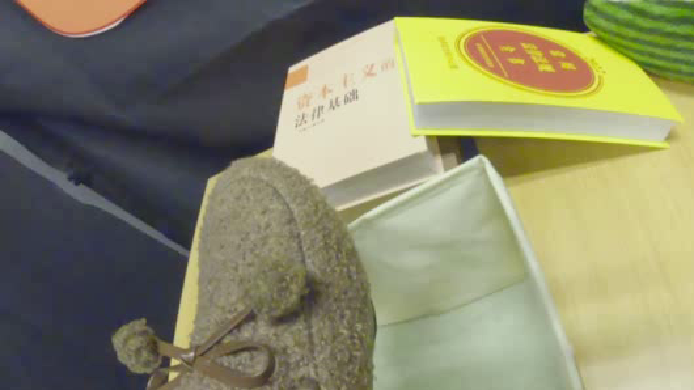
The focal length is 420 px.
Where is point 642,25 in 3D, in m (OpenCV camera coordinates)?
(0.307, -0.221, 0.326)

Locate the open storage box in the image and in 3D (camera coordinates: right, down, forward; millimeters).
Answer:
(466,319), at (103, 120, 335)

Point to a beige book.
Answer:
(342,117)

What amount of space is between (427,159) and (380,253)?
0.334 feet

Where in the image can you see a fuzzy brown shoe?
(280, 306)

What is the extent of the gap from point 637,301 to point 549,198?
153mm

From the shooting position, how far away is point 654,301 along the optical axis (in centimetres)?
26.1

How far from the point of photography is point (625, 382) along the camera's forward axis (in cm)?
23.0

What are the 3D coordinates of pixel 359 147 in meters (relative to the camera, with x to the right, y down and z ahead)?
(0.011, -0.048, 0.364)

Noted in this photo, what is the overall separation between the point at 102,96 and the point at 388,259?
66.3 cm

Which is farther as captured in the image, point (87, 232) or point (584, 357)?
point (87, 232)

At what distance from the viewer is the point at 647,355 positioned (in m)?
0.235

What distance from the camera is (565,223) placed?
1.177 feet

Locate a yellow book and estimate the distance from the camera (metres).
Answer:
[532, 77], 0.341 metres

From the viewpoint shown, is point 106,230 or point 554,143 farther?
point 106,230

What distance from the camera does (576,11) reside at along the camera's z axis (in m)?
0.535

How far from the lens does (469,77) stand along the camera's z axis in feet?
1.094

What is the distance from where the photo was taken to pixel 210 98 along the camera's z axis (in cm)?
68.4

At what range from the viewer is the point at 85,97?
2.159 feet

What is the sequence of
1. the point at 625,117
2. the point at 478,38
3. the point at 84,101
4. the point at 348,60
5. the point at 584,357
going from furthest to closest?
the point at 84,101
the point at 348,60
the point at 478,38
the point at 625,117
the point at 584,357

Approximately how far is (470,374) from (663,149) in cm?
33.0
